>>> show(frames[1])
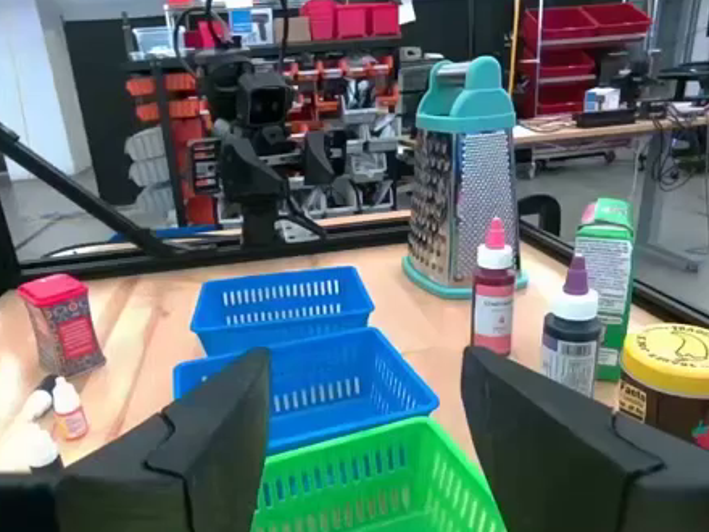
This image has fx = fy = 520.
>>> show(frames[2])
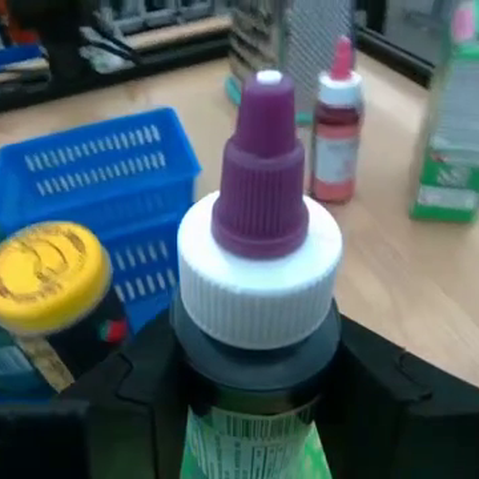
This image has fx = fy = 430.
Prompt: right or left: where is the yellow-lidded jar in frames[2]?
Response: Left

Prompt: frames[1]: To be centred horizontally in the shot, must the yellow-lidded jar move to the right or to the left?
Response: Left

